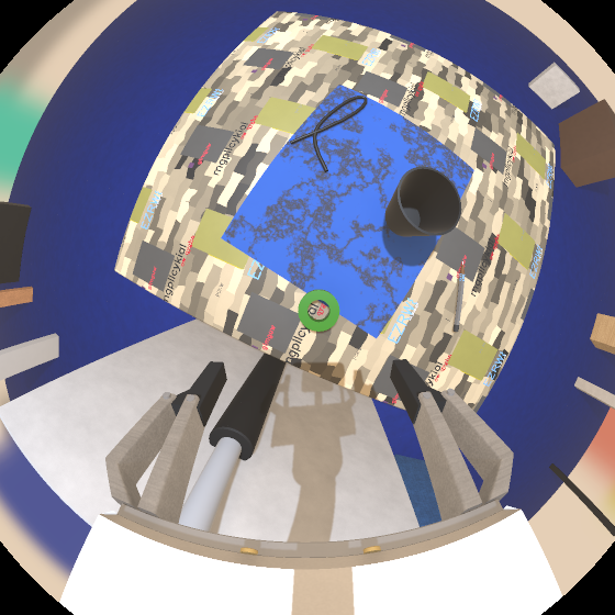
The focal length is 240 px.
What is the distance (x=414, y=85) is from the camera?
28.9 centimetres

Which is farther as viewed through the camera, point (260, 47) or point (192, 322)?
point (192, 322)

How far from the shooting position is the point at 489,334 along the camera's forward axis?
35.1 cm

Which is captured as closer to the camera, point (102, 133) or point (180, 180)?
point (180, 180)

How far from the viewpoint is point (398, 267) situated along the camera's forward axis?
0.345 m

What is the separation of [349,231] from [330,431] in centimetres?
53.1

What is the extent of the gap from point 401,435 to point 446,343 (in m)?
1.169

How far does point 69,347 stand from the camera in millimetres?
1289

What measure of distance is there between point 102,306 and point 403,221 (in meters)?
1.782

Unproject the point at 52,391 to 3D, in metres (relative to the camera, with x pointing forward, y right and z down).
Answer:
(0.243, -0.475, 0.156)

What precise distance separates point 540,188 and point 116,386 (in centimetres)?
101.4

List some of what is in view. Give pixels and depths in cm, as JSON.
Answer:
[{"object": "cup", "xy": [424, 204], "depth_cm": 30.3}, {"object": "pencil", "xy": [459, 299], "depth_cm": 33.8}]

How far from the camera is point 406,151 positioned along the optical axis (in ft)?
1.035

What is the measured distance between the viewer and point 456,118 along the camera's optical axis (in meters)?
0.295

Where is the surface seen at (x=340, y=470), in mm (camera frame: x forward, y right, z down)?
(462, 77, 375)

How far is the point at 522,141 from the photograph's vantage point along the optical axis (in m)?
0.285

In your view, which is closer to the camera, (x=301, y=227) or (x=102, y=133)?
(x=301, y=227)

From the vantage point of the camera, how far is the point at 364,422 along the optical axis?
2.382 ft
